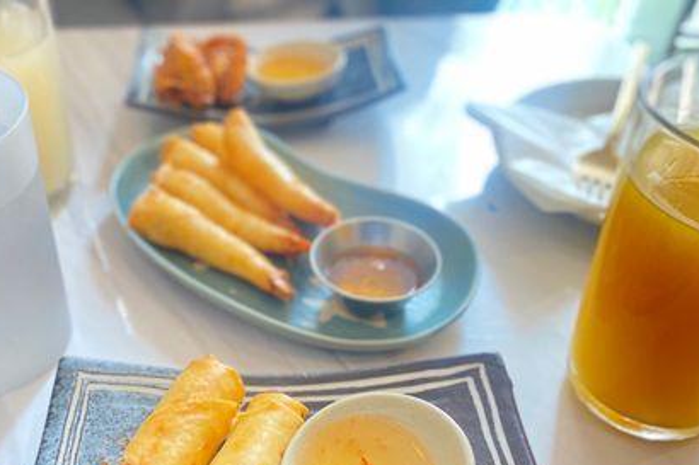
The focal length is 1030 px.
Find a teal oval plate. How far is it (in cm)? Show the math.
Location: (312, 295)
Edges: (118, 217), (469, 298)
Size in the image = √((469 - 118)² + (298 - 217)²) = 360 px
True size ≈ 19.8 cm
Distance from the camera = focal length · true size / size in the image = 1030 · 19.8 / 360 = 56.6 cm
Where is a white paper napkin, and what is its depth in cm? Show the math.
Location: (544, 154)
Edges: (471, 104), (604, 212)
Size in the image = √((604 - 471)² + (212 - 104)²) = 171 px
True size ≈ 10.5 cm
Distance from the camera = focal length · true size / size in the image = 1030 · 10.5 / 171 = 63.2 cm
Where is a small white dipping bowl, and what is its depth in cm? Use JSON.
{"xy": [437, 448], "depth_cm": 44.1}
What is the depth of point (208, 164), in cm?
62.9
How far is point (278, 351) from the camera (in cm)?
54.2
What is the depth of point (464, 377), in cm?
48.4
